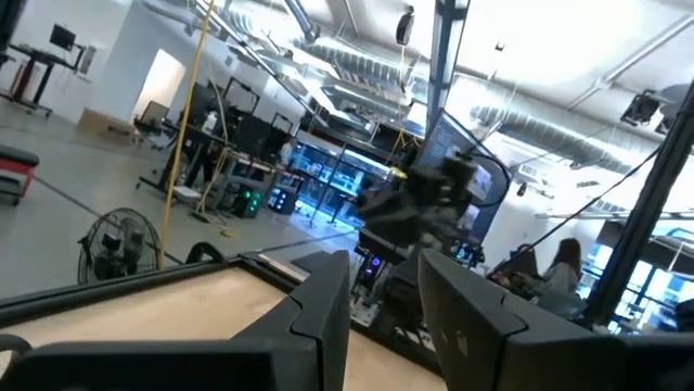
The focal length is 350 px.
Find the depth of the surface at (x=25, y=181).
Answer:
2543 mm
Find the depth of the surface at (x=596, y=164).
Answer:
3969 mm
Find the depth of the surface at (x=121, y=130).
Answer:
5088 mm
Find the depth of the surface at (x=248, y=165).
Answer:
4571 mm
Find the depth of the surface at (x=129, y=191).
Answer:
3764 mm
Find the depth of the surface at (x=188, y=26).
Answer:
5305 mm
